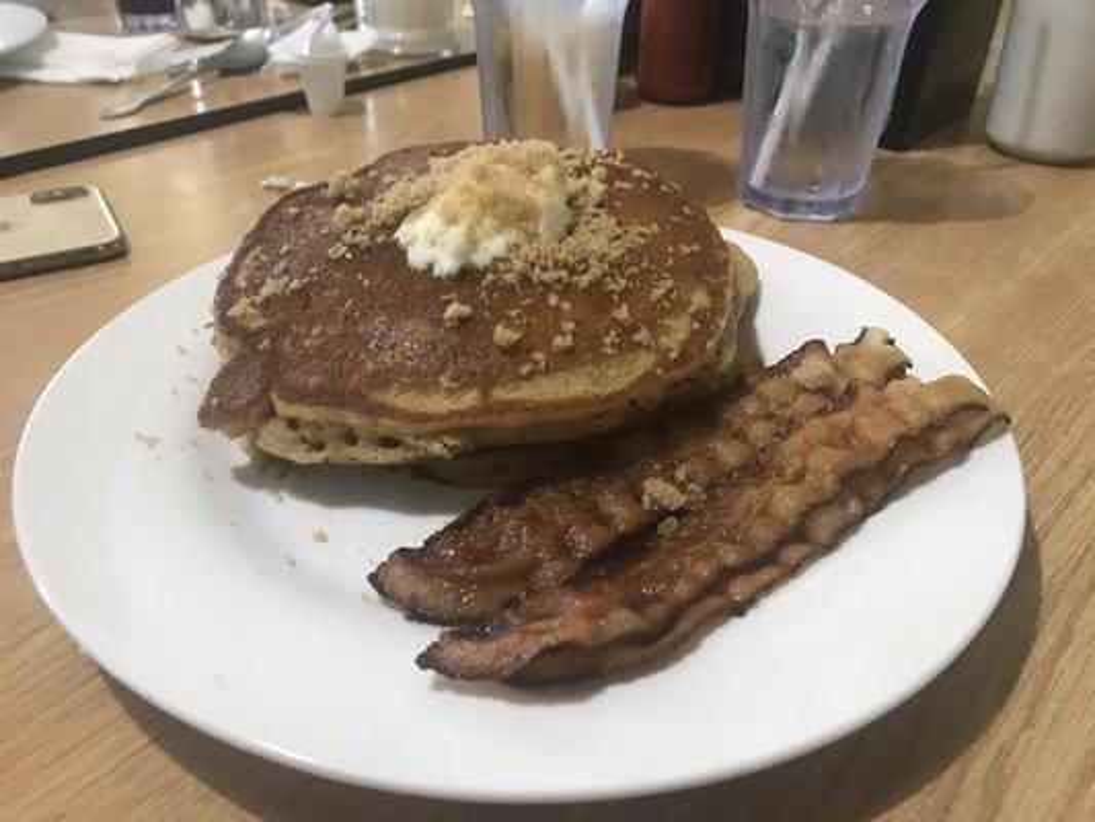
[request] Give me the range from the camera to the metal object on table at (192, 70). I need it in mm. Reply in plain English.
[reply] The distance from the camera to the metal object on table at (192, 70) is 875 mm.
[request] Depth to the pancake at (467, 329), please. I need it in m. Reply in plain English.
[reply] The distance between the lens and the pancake at (467, 329) is 0.452 m.
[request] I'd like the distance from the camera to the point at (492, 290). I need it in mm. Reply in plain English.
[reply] Measured from the camera, the point at (492, 290) is 462 mm away.
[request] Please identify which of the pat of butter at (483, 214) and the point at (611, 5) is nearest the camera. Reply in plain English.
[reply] Between the pat of butter at (483, 214) and the point at (611, 5), the one that comes first in depth is the pat of butter at (483, 214).
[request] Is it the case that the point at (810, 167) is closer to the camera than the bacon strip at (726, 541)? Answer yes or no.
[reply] No
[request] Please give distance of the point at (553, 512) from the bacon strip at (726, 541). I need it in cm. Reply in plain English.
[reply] The distance of the point at (553, 512) from the bacon strip at (726, 541) is about 4.8 cm.
